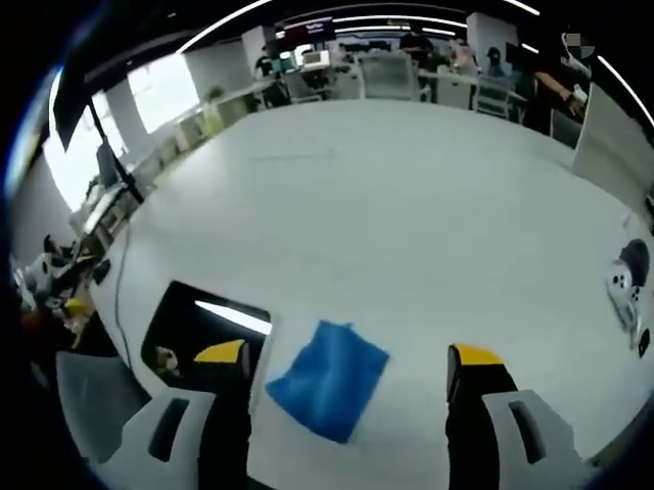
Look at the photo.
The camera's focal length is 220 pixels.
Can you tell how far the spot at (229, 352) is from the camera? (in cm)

8.4 cm

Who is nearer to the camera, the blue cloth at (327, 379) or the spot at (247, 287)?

the blue cloth at (327, 379)

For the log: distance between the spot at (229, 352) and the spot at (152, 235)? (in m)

0.539 m

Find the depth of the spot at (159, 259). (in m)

0.339 m

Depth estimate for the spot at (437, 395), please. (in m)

0.160 m

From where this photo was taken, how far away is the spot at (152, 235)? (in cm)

40.3 cm

